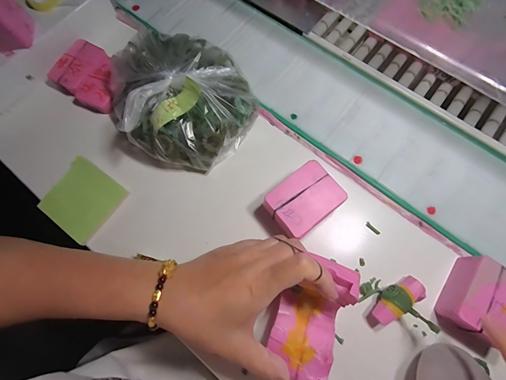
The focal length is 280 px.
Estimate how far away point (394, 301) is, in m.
0.268
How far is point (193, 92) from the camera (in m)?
0.287
